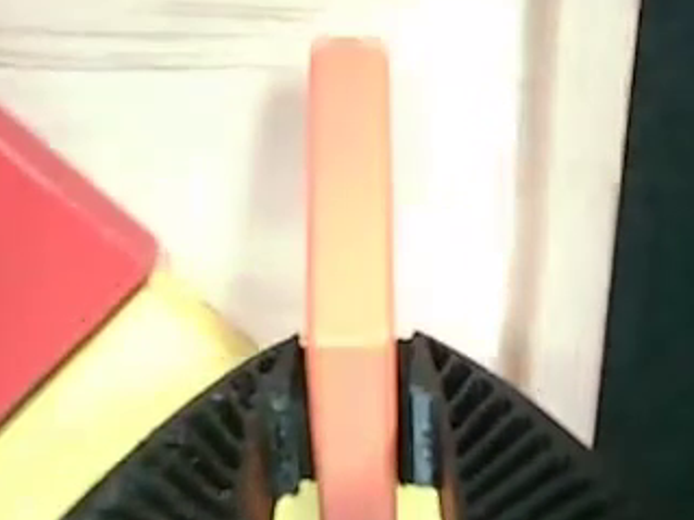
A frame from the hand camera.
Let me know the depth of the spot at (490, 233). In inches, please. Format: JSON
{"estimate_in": 5.7}
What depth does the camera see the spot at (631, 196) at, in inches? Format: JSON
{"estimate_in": 5.6}
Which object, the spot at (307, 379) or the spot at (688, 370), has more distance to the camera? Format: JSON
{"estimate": "spot at (688, 370)"}
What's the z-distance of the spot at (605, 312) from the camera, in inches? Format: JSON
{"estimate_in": 5.9}
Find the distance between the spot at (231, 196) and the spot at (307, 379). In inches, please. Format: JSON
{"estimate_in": 1.3}
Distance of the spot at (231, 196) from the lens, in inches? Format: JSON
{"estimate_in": 5.5}
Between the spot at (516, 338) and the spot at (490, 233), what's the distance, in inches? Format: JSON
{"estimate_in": 0.7}
